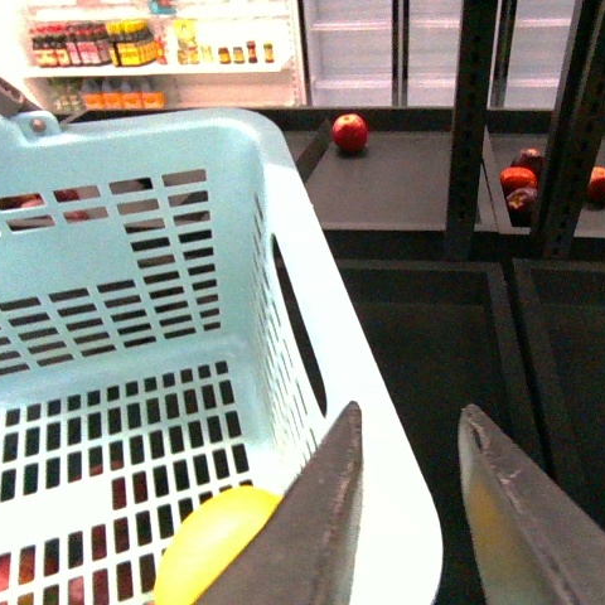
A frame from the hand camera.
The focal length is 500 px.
For someone behind the camera facing the same way, is the basket at (138,381) on their left-hand side?
a. yes
b. no
=> a. yes
Does the left half of the photo contain less or more of the basket at (138,381) than the right half?
a. less
b. more
=> b. more
Should the camera swing right or left to bring the lemon at (183,576) toward the centre of the view?
a. left
b. right
=> a. left
If you push the lemon at (183,576) sideways from its right side, as seen from the camera, does it move toward the gripper or away from the gripper?
a. toward the gripper
b. away from the gripper
=> b. away from the gripper
